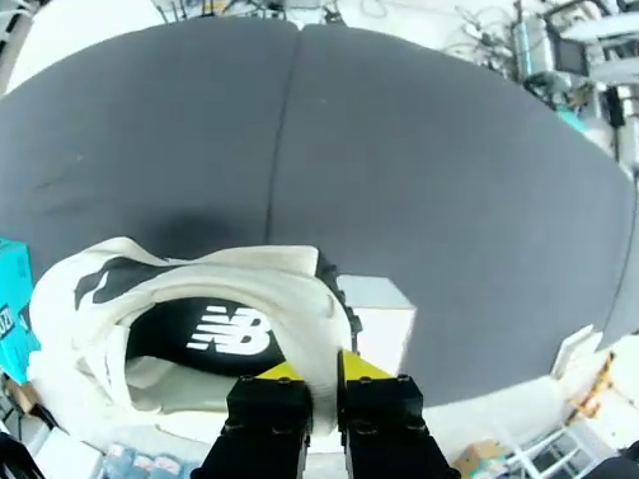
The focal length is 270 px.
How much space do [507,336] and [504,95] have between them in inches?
19.15

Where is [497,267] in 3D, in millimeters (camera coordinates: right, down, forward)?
(323, 48, 410)

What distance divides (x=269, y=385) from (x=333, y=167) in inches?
12.25

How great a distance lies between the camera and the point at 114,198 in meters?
0.334

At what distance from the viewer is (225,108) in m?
0.326

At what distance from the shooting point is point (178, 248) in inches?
14.12

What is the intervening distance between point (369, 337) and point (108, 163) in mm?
465

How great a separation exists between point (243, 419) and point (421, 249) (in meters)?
0.369

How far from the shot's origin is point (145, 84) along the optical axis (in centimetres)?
30.3

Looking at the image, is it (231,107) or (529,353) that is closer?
(231,107)

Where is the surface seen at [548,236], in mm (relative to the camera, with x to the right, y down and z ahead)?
(476, -12, 411)

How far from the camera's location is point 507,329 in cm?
44.5

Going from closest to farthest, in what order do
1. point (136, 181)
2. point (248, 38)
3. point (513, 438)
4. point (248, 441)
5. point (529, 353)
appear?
1. point (248, 441)
2. point (248, 38)
3. point (136, 181)
4. point (529, 353)
5. point (513, 438)

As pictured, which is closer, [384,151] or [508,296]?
[384,151]

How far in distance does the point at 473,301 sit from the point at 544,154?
33.5 centimetres

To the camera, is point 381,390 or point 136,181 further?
point 136,181

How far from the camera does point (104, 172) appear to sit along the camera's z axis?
0.323 m

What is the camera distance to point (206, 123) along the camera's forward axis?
0.328m

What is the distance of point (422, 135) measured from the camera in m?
0.355

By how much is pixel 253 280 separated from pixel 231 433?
2.53 inches

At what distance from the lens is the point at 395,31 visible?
3.164 ft

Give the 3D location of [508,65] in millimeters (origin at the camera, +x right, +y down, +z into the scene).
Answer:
(1031, -984, 971)

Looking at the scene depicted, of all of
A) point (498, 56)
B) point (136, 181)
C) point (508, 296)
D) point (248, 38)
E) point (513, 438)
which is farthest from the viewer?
point (513, 438)
